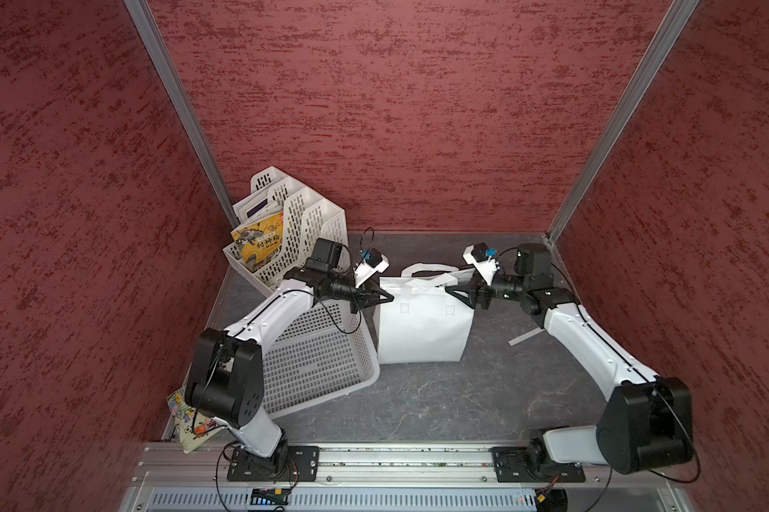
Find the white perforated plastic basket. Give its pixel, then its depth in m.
(327, 350), 0.927 m
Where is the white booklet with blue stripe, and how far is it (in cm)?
(262, 207), 96.8 cm
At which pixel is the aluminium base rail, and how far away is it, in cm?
(342, 466), 76.4 cm
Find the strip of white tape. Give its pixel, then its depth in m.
(518, 339), 0.959 m
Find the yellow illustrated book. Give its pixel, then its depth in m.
(258, 242), 0.983 m
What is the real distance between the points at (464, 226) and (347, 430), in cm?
82.1
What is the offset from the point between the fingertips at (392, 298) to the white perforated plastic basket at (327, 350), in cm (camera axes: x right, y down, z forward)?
-18.1, 16.3, 13.3
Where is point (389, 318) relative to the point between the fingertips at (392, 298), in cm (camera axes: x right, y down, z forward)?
-0.6, 5.0, 1.1
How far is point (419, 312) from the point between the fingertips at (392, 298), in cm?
7.6
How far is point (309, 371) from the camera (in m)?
0.89
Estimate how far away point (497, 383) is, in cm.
87.9
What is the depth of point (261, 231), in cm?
96.6
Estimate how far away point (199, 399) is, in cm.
46.8
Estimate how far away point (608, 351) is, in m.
0.49
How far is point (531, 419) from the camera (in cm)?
82.6
